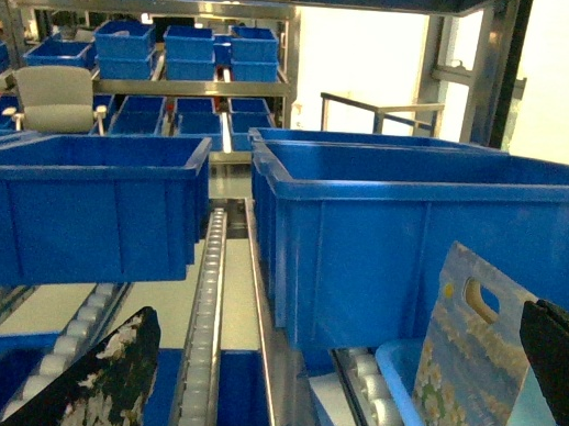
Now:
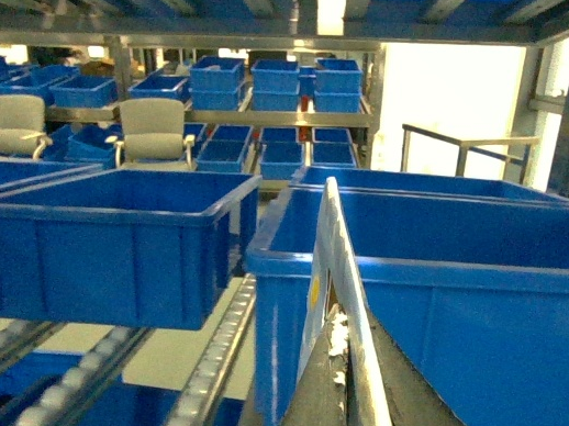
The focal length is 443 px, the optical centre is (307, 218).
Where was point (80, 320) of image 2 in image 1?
[59, 280]
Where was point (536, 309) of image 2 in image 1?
[503, 216]
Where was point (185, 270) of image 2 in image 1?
[169, 223]
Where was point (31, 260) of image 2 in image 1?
[3, 223]
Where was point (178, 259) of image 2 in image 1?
[163, 212]
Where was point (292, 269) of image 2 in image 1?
[318, 193]
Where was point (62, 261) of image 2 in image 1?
[39, 222]
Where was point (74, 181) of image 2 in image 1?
[19, 146]
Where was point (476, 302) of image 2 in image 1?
[460, 213]
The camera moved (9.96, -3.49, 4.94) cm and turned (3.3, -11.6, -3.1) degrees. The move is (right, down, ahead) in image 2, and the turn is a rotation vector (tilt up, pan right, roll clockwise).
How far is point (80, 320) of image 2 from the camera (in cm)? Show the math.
Same point in image 1: (59, 280)
Lens distortion: small
Corrected for the turn = (59, 280) rotated by (-3.3, 11.6, 3.1) degrees = (161, 290)
Disparity in x = 161 − 80 = 81 px
Pixels from centre = 161 − 307 = -146 px
Depth = (focal length × move right − pixels from centre × move ahead) / disparity = (443 × 9.96 − (-146) × 4.94) / 81 = (4412.28 − (-721.24)) / 81 = 5133.52 / 81 = 63.4 cm
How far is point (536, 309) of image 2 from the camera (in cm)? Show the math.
Same point in image 1: (503, 216)
Lens distortion: small
Corrected for the turn = (503, 216) rotated by (-3.3, 11.6, 3.1) degrees = (622, 258)
Disparity in x = 622 − 536 = 86 px
Pixels from centre = 622 − 307 = 315 px
Depth = (focal length × move right − pixels from centre × move ahead) / disparity = (443 × 9.96 − 315 × 4.94) / 86 = (4412.28 − 1556.1) / 86 = 2856.18 / 86 = 33.2 cm
